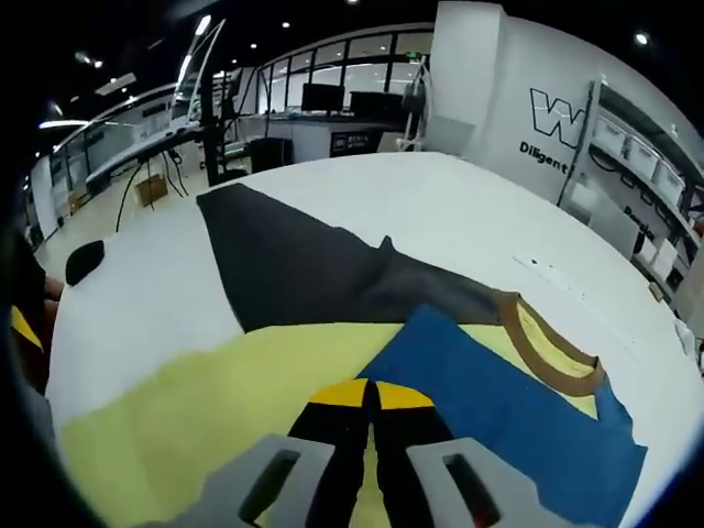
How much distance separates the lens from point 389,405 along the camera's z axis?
0.079 meters

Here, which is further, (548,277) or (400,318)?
(548,277)

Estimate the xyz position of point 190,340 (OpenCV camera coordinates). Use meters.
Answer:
(-0.123, 0.045, 0.124)

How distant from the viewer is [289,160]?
2.032m

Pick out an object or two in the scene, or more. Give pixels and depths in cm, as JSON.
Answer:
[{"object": "brown collar", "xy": [550, 352], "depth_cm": 14.0}, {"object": "dark template sheet", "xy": [297, 275], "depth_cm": 18.2}, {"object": "blue panel", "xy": [517, 402], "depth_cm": 11.1}, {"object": "white desk", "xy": [440, 220], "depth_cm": 30.1}, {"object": "garment", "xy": [220, 374], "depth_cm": 10.9}]

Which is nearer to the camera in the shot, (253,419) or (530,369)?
(253,419)

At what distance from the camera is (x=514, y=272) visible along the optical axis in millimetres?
230

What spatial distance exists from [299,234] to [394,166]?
1.232 feet

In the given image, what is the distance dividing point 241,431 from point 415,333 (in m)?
0.122

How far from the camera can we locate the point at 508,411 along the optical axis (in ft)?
0.347

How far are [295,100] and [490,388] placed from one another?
19.002 ft

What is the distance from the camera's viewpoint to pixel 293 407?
0.105 metres

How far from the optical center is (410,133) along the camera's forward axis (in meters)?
2.061

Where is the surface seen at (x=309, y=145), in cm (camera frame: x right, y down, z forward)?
(-50.9, -117.7, 182.1)

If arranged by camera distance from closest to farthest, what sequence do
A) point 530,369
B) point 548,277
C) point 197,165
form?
point 530,369 → point 548,277 → point 197,165

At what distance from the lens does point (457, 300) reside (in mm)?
176

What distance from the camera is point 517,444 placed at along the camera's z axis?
8.8 cm

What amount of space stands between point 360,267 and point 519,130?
8.079 feet
